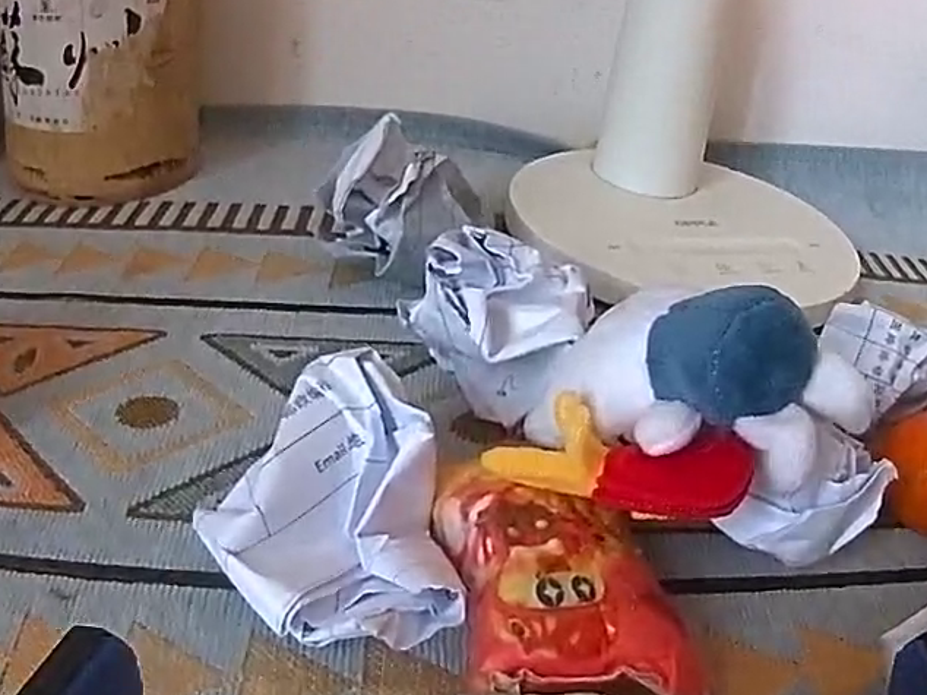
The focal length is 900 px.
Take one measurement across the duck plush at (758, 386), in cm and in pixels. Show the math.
Actual span ≈ 7.9 cm
Edges: (562, 349), (875, 409)
Apparent span = √((875 − 562)² + (409 − 349)²) = 319 px
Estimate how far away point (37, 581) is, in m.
0.192
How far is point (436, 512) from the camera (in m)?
0.212
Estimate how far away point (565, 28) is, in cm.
43.2
